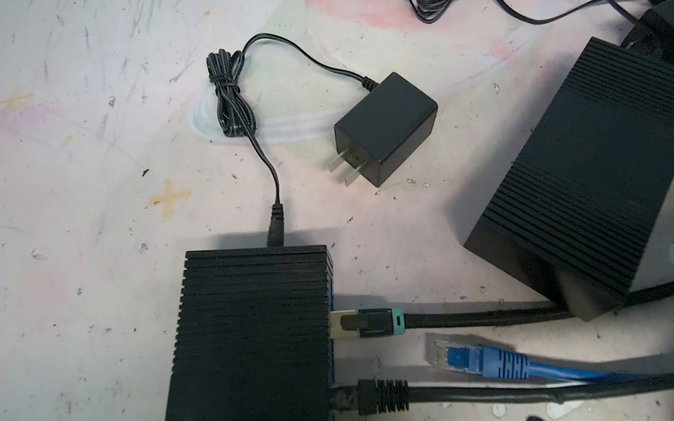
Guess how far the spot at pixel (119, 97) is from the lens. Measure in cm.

23.5 centimeters

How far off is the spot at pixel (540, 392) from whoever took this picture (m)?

0.134 meters

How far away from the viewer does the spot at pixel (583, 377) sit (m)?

0.136 meters

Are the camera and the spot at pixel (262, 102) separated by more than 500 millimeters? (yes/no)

no

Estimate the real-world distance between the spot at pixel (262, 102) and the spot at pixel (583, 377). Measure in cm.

23.4 centimeters

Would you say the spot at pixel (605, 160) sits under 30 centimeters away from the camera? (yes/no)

yes

